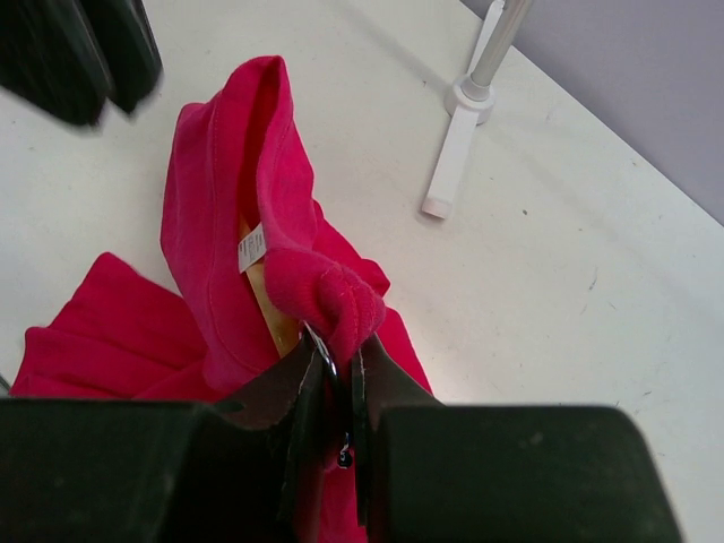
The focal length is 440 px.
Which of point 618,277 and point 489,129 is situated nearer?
point 618,277

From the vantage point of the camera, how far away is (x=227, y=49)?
0.507 metres

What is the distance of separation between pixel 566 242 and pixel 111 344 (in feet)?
1.571

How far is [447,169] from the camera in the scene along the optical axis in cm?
48.8

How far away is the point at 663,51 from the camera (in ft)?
1.700

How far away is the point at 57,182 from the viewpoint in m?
0.404

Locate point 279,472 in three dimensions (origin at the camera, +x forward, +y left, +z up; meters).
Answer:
(0.061, 0.011, -0.027)

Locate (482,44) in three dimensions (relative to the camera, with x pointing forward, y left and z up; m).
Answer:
(0.584, -0.160, 0.311)

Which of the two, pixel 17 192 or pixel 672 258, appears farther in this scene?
pixel 672 258

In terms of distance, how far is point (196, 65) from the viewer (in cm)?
48.9

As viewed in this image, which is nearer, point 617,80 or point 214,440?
point 214,440

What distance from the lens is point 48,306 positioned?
0.364 metres

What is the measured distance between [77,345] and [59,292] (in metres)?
0.056

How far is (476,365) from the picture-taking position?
43.3cm

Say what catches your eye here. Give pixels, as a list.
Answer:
- wooden hanger (263, 296)
- white label (250, 247)

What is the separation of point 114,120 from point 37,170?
8.6 centimetres

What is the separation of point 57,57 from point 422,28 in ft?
1.996

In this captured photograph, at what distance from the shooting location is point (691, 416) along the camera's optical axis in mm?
468
